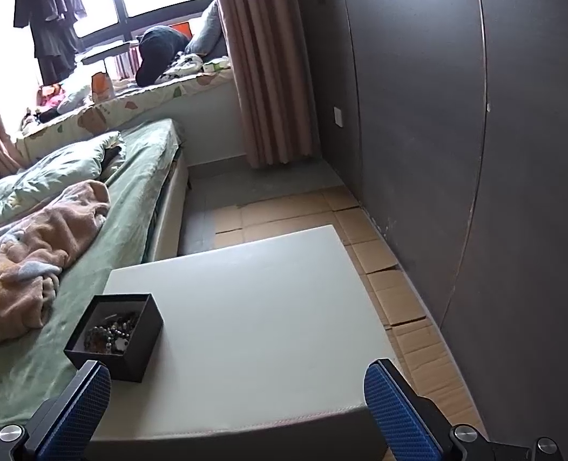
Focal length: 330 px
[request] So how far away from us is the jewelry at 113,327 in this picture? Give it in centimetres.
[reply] The distance between the lens and the jewelry at 113,327 is 41.3 centimetres.
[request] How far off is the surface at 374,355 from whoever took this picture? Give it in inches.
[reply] Measured from the camera, the surface at 374,355 is 14.6 inches away.
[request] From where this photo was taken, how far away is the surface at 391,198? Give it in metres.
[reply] The camera is separated from the surface at 391,198 by 1.158 metres.
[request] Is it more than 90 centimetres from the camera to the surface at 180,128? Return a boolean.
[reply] true
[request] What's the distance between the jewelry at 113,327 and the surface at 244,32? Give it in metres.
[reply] As the crow flies, the jewelry at 113,327 to the surface at 244,32 is 1.612 metres.
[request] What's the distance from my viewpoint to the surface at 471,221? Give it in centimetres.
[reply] In this image, the depth of the surface at 471,221 is roughly 69.3 centimetres.
